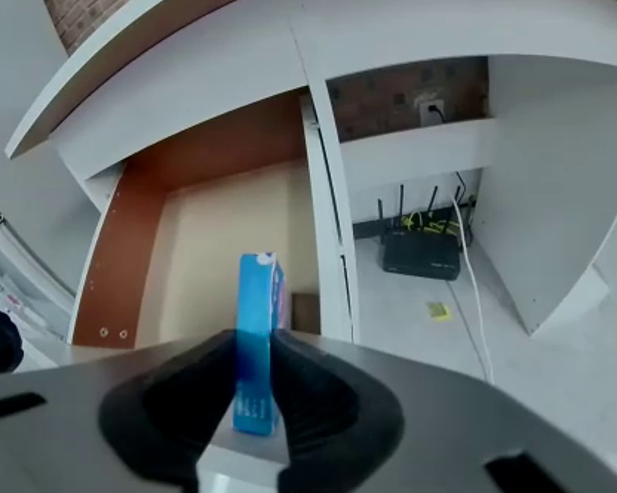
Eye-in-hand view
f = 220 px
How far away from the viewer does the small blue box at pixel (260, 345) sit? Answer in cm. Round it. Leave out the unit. 11
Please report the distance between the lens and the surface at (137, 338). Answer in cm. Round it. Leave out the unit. 25
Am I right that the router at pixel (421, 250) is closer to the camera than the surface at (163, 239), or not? no
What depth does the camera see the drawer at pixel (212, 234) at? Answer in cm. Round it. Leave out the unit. 29
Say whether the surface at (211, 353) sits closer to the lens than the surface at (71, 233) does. yes
